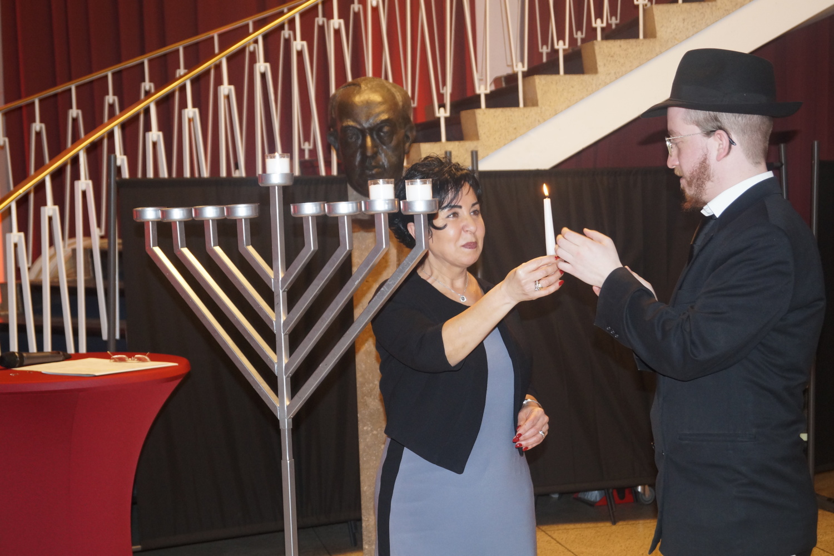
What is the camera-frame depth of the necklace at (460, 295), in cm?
285.0
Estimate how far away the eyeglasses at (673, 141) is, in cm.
270.5
